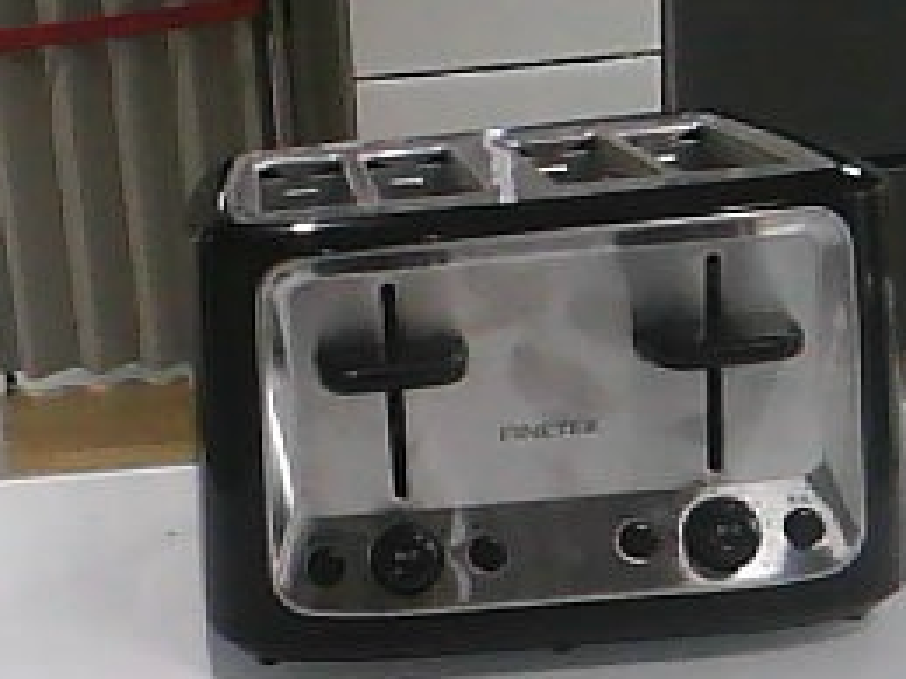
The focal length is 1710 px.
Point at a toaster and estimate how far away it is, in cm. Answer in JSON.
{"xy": [550, 386], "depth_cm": 61.8}
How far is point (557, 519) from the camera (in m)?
0.63
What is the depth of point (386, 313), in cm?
61.2
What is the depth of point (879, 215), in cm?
60.2
